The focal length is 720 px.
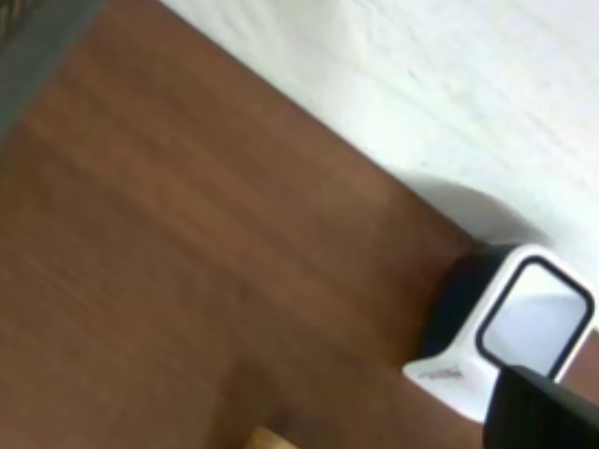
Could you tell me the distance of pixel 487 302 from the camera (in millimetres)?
563

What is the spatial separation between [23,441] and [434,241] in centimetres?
37.5

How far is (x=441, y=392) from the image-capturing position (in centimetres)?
60.6

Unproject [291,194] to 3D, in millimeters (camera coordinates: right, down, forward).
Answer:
(-9, -24, 584)

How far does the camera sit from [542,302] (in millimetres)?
581

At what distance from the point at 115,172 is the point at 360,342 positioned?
0.767 feet

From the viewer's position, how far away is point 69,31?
0.214m

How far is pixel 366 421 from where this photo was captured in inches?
22.91

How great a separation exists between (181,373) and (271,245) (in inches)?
4.80

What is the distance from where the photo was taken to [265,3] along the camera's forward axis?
1.695ft

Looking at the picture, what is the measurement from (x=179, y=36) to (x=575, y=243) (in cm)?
35.3

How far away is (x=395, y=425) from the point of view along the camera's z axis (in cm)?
59.4

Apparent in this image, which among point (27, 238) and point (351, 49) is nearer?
point (27, 238)

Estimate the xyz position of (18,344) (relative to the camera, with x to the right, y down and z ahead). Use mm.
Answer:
(-184, 80, 452)

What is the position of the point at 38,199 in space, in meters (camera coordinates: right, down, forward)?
(-0.181, -0.017, 0.475)

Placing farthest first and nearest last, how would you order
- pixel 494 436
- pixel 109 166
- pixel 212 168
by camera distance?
pixel 212 168 > pixel 109 166 > pixel 494 436

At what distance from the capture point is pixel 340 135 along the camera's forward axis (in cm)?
61.9

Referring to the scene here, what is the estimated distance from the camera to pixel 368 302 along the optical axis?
603mm

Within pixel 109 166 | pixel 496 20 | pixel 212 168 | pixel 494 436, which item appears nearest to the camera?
pixel 494 436

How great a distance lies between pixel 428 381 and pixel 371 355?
0.047m

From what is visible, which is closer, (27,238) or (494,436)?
(494,436)

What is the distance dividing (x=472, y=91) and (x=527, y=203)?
5.03 inches

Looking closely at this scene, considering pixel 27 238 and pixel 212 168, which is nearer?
pixel 27 238
